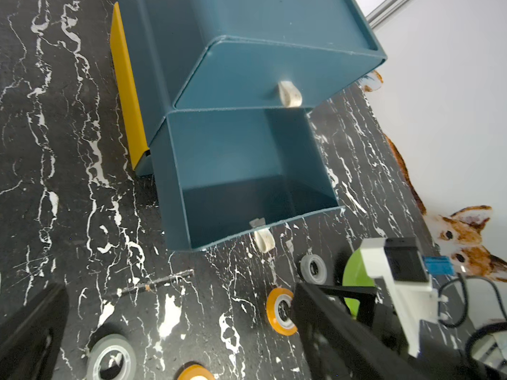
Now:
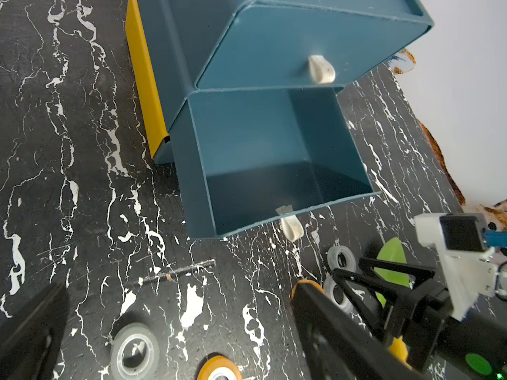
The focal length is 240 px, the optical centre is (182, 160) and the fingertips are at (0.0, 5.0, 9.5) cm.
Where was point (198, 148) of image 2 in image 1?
[175, 164]
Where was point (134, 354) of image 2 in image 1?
[111, 366]
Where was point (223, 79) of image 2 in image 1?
[200, 100]
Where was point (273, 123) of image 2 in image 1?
[250, 139]
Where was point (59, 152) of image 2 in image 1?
[40, 163]
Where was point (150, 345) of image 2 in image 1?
[127, 356]
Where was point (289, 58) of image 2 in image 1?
[260, 83]
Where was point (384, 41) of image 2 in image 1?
[344, 72]
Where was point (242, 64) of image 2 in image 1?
[217, 87]
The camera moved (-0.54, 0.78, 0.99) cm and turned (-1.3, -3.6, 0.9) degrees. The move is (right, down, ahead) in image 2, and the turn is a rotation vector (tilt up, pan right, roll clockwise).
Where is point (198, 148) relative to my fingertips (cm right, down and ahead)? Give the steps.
Match in image 1: (175, 164)
Lens distortion: small, but non-square pixels can throw off triangulation
Estimated depth: about 18.9 cm
Right of the camera = (x - centre x) * depth / focal length = (198 - 182) * 18.9 / 240 = 1.3 cm
Down from the camera = (y - centre y) * depth / focal length = (148 - 160) * 18.9 / 240 = -0.9 cm
From the fingertips = (right, down, depth) - fingertips = (1.3, -0.9, 18.9) - (0.0, 5.0, 9.5) = (1.3, -5.9, 9.4) cm
Would closing now pinch that exact spot? no
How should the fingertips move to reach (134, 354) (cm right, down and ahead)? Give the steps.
Match in image 1: (111, 366)
Lens distortion: small
Without the rotation = (111, 366) rotated by (1.3, 3.6, -0.9) degrees = (131, 355)
Disparity in x = 131 - 134 = -3 px, too small to triangulate
Estimated depth: about 24.4 cm
Right of the camera: about -4.9 cm
Down from the camera: about 18.5 cm
From the fingertips = (right, down, depth) - fingertips = (-4.9, 18.5, 24.4) - (0.0, 5.0, 9.5) = (-4.9, 13.5, 14.9) cm
Would closing now pinch that exact spot? no
